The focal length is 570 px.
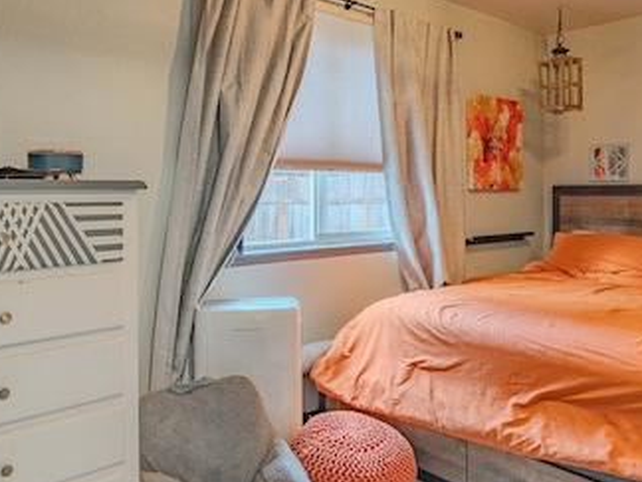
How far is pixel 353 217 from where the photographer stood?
3.33 metres

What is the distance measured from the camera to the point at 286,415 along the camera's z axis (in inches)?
96.7

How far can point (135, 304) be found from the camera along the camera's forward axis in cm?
186

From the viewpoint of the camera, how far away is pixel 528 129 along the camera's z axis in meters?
4.31

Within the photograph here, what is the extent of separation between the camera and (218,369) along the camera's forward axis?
2414mm

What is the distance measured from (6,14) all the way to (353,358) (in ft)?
6.50

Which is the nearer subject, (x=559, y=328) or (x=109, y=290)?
(x=109, y=290)

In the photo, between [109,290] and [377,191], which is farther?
[377,191]

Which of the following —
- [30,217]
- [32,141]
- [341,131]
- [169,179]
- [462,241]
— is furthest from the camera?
[462,241]

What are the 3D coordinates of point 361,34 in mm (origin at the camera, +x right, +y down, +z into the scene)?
(226, -1154, 3083)

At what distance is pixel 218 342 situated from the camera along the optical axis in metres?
2.41

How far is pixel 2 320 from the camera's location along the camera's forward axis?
5.22ft

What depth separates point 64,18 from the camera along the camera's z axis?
2112 millimetres

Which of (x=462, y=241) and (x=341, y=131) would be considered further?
(x=462, y=241)

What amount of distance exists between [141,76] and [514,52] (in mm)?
2905

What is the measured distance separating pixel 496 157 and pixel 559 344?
219 cm

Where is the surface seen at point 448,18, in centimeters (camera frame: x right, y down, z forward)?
(83, -145, 360)

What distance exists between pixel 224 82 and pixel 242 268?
0.88 meters

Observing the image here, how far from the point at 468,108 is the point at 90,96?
98.2 inches

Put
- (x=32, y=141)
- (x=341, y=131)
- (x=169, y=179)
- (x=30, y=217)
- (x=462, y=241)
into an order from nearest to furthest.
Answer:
1. (x=30, y=217)
2. (x=32, y=141)
3. (x=169, y=179)
4. (x=341, y=131)
5. (x=462, y=241)

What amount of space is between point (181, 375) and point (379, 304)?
0.94 metres

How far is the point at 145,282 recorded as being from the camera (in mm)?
2402

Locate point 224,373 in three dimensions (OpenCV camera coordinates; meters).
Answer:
(-0.40, 0.54, 2.42)
